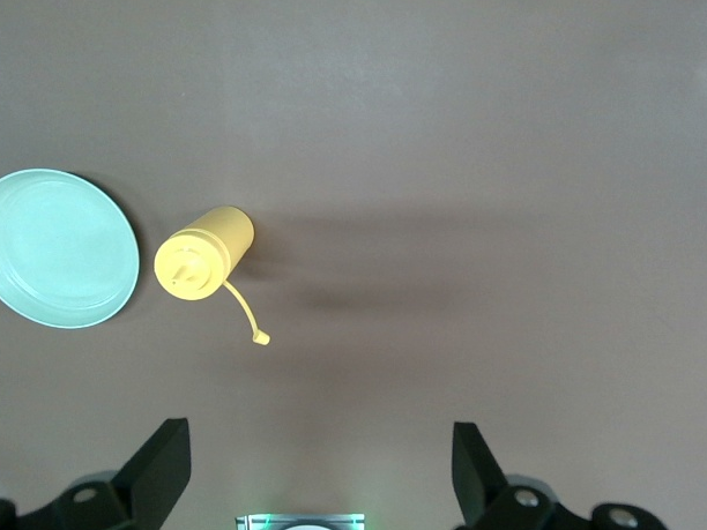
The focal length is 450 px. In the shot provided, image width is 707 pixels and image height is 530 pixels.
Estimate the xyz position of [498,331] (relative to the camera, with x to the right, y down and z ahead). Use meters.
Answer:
(0.195, 0.090, 0.599)

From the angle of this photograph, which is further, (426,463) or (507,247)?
(426,463)

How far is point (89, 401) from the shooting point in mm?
623

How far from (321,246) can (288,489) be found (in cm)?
38.1

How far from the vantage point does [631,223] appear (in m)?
0.56

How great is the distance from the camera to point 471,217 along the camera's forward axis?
55.4cm

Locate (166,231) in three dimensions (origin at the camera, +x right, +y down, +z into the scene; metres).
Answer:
(-0.232, -0.042, 0.557)

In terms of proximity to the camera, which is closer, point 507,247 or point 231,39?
point 231,39

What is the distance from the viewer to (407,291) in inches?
22.86

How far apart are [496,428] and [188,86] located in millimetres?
607

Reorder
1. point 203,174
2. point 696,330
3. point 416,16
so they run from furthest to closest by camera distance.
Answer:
1. point 696,330
2. point 203,174
3. point 416,16

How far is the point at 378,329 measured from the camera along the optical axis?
1.956ft

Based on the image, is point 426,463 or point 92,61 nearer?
point 92,61

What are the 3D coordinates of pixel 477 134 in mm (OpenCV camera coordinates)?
(146, -154, 526)

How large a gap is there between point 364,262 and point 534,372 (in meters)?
0.29

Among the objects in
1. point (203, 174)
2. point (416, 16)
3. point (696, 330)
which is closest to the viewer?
point (416, 16)

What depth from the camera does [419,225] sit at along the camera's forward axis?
0.56 m

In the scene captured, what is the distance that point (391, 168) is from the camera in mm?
536

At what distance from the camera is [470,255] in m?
0.57

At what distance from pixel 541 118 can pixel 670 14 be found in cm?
17.1

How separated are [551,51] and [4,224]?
0.68 metres

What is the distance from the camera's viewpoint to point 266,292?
1.903 ft

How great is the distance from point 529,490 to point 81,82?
1.954 ft
